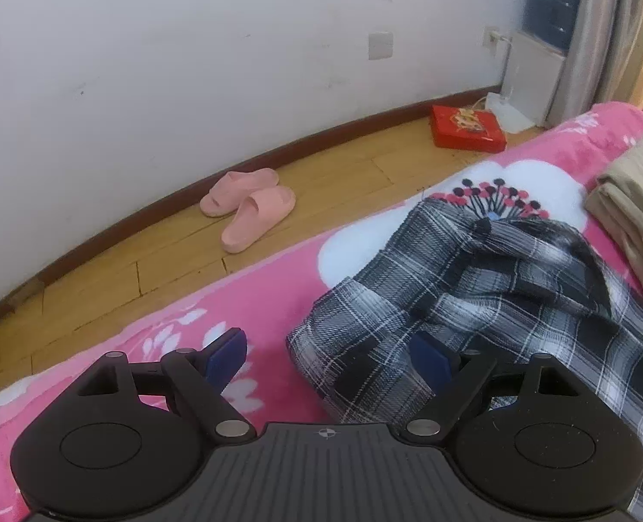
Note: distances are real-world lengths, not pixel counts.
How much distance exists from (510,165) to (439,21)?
0.83 m

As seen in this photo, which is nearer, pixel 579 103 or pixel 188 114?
pixel 188 114

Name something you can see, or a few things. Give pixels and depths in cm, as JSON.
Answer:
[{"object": "plaid shirt", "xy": [491, 303], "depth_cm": 14.9}, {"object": "pink blanket", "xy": [241, 303], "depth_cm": 21.7}]

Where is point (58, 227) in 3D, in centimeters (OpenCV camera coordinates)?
(-77.8, -10.0, 72.3)

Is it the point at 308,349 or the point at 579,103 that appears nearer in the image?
the point at 308,349

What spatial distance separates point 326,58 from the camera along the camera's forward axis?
74.3 cm

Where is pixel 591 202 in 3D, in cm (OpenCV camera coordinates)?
(23.3, -5.1, 20.5)

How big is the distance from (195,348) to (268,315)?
2.16 inches

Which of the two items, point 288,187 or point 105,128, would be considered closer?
point 105,128

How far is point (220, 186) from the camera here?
86.8 cm

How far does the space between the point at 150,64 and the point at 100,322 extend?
2.217 feet

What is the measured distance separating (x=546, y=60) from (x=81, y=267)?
68.68 inches

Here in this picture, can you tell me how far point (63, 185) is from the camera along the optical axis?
64.7 centimetres

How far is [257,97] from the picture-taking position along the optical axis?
29.88 inches

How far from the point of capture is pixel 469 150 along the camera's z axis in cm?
93.0

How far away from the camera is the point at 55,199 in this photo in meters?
0.66

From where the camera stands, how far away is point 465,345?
14.8 centimetres

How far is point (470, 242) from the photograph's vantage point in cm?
15.4
